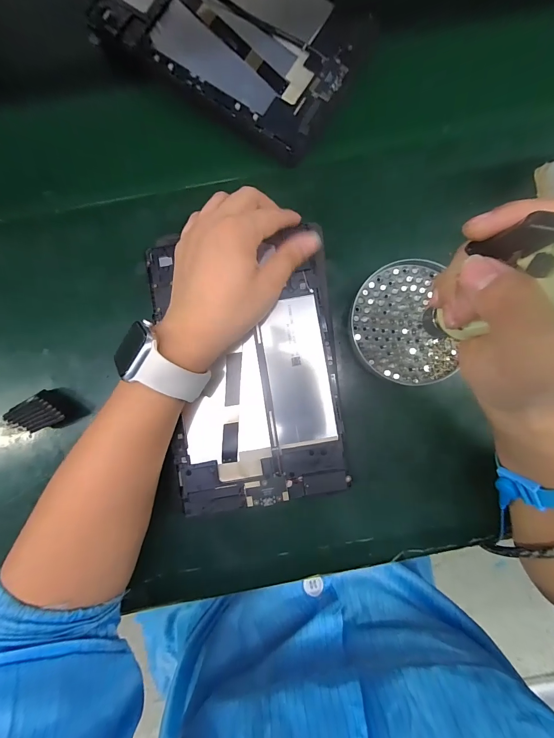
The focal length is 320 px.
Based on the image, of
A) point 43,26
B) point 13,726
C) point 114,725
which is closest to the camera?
point 13,726

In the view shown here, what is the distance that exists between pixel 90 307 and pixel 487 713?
1.409ft

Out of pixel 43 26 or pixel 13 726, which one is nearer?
pixel 13 726

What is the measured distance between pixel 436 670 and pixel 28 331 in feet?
1.443

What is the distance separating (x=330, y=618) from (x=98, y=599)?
18.9cm

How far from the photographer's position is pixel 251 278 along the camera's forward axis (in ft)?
0.776

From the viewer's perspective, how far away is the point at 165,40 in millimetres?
303

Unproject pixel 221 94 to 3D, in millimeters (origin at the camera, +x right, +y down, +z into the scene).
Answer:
(-52, -257, 301)

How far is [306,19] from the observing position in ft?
0.988

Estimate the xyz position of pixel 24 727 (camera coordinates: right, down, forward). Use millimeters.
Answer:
(-135, 192, 172)

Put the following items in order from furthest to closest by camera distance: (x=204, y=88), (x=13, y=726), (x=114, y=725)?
(x=204, y=88) > (x=114, y=725) > (x=13, y=726)

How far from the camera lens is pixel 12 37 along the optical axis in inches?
29.15

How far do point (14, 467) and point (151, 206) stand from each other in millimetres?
284

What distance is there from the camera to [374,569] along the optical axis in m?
0.349

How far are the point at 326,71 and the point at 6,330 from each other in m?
0.394

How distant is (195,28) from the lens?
0.997ft

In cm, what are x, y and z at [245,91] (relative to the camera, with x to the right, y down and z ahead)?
(-2.9, -26.0, 30.0)

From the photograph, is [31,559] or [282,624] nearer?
[31,559]

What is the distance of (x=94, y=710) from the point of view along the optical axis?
196mm

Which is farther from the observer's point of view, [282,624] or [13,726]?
[282,624]

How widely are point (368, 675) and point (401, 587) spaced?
15.5cm

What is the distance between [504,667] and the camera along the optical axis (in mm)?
290

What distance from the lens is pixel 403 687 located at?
0.659 feet
